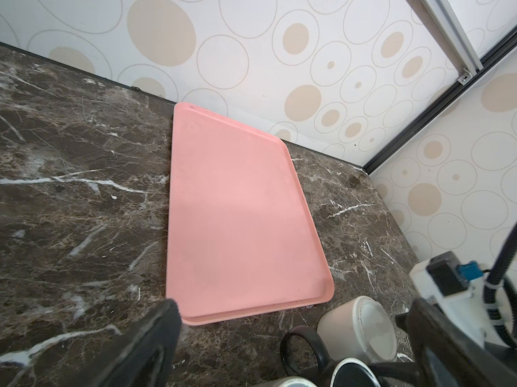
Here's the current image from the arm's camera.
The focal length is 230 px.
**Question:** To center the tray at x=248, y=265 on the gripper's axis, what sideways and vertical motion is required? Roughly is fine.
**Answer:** left by 6 cm, down by 17 cm

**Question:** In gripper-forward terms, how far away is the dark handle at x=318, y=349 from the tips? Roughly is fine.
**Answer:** roughly 8 cm

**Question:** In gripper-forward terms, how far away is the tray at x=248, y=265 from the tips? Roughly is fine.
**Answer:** roughly 19 cm

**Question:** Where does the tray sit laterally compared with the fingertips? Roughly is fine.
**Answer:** left by 6 cm

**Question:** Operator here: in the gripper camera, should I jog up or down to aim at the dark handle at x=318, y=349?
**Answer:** down

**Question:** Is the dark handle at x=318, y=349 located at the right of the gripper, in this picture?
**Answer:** yes

